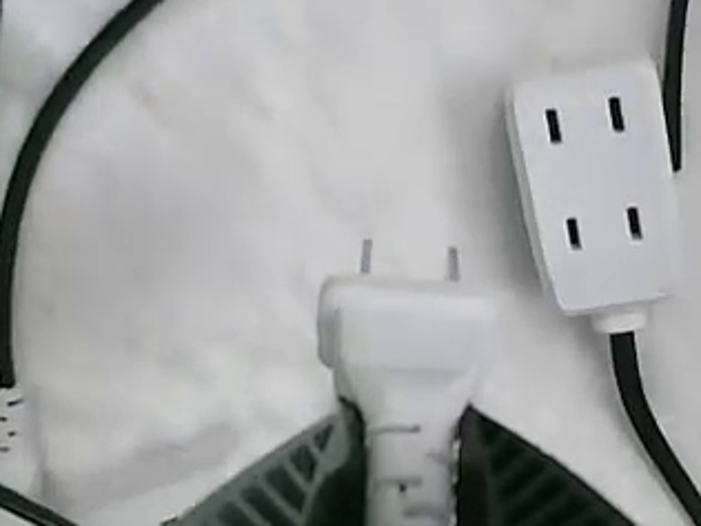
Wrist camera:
The span of the white adapter at column 584, row 129 from edge to edge is 31 millimetres.
Of the white two-prong plug at column 407, row 345 and the white adapter at column 584, row 129, the one in front from the camera's view is the white two-prong plug.
At full length, the white adapter at column 584, row 129 measures close to 60 millimetres.
The Euclidean distance from the white two-prong plug at column 407, row 345 to the white adapter at column 584, row 129 measures 95 millimetres.
